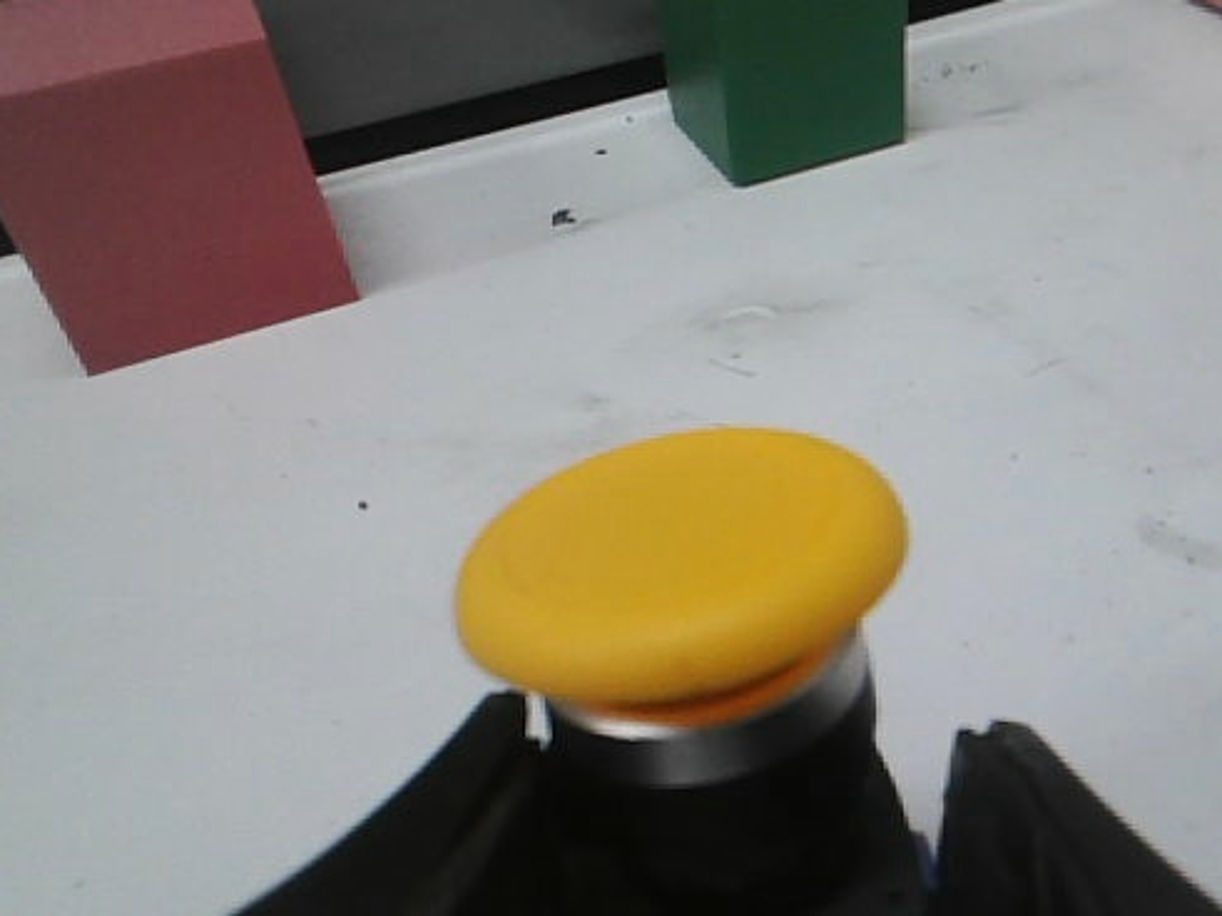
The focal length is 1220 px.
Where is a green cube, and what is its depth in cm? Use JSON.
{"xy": [787, 73], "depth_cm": 29.3}
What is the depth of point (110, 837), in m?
0.173
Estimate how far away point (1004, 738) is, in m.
0.110
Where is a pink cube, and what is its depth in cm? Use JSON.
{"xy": [140, 165], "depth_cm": 24.5}
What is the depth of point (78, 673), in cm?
19.8
